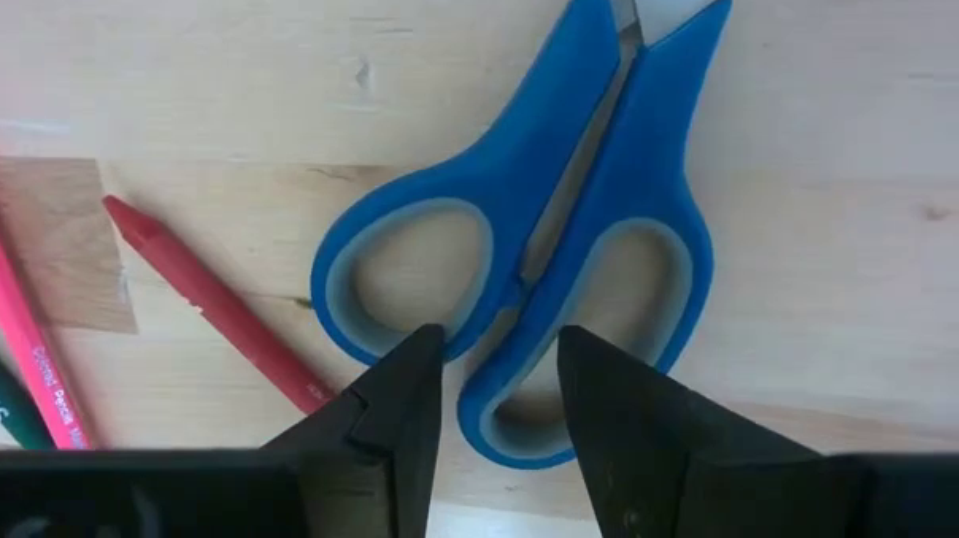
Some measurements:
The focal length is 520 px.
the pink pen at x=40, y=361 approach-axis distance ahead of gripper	0.022 meters
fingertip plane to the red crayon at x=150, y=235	0.018 meters
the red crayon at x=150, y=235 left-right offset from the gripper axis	0.081 meters to the left
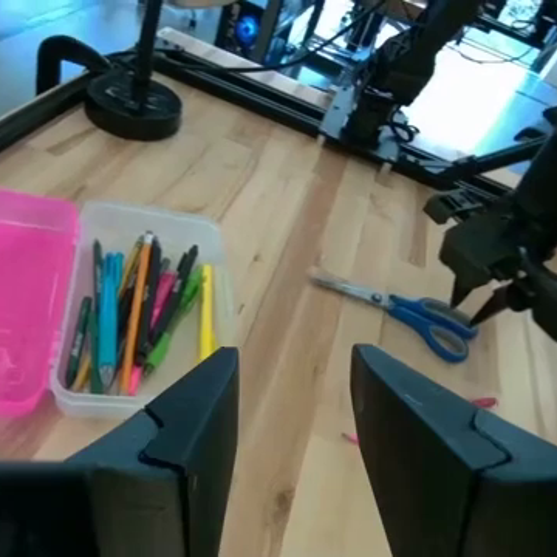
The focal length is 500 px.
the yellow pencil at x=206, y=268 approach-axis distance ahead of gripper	0.359 meters
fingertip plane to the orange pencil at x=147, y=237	0.368 meters
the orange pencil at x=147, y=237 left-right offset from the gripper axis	0.111 meters to the left
